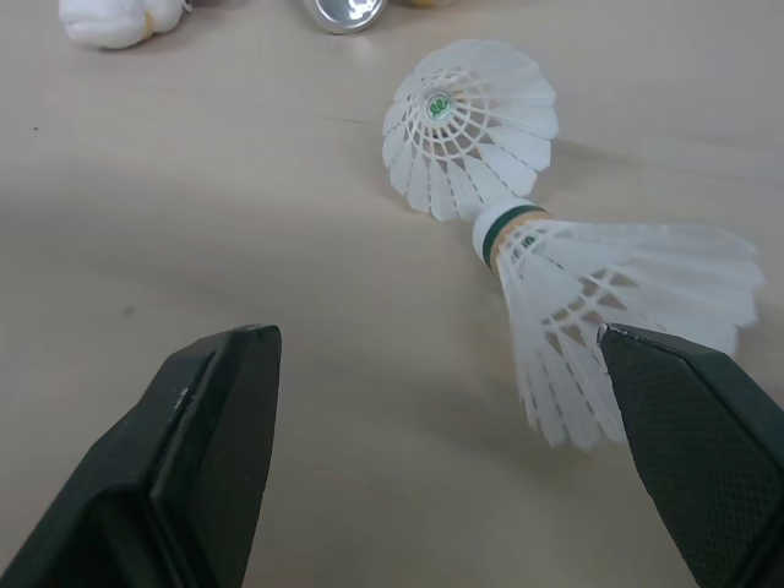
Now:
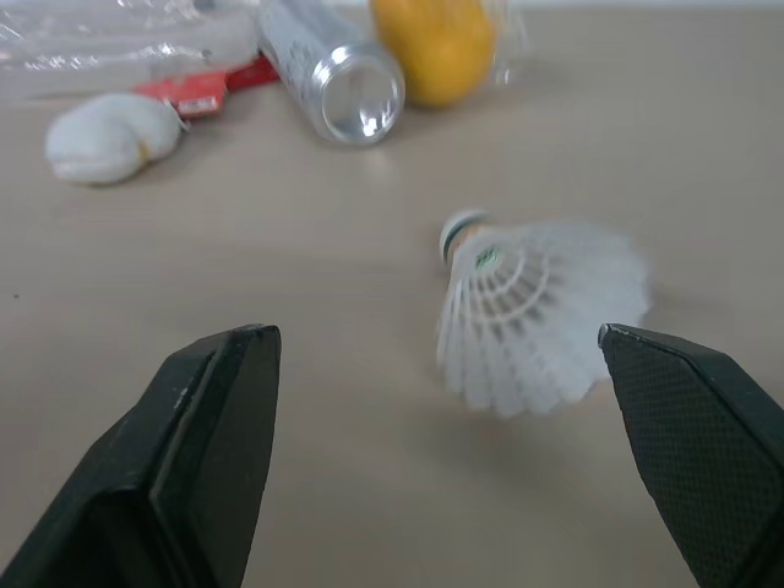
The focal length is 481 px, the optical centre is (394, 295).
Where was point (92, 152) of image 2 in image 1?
[102, 15]
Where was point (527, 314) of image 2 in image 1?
[471, 149]
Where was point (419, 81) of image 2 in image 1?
out of view
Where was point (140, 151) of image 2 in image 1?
[146, 18]
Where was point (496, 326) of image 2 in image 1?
[446, 159]
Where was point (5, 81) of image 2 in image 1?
out of view
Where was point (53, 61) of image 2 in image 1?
out of view
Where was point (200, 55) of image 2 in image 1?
out of view
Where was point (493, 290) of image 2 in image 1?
[446, 131]
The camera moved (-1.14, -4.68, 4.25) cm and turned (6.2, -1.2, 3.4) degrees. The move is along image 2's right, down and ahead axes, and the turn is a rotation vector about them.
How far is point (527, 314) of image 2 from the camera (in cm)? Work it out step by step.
Match in image 1: (471, 149)
Lens distortion: small
Without the rotation = (471, 149) rotated by (-6.2, 1.2, -3.4) degrees = (472, 199)
Disparity in y = 199 - 314 = -115 px
Pixels from centre = 199 - 295 = -96 px
Depth = (focal length · move down - pixels from centre · move ahead) / disparity = (481 · (-4.68) - (-96) · 4.25) / (-115) = (-2251.08 - (-408)) / (-115) = -1843.08 / (-115) = 16.0 cm
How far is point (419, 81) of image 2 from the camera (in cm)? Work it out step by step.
Match in image 1: out of view, so can't triangulate
Depth by eye ≈ 29.2 cm
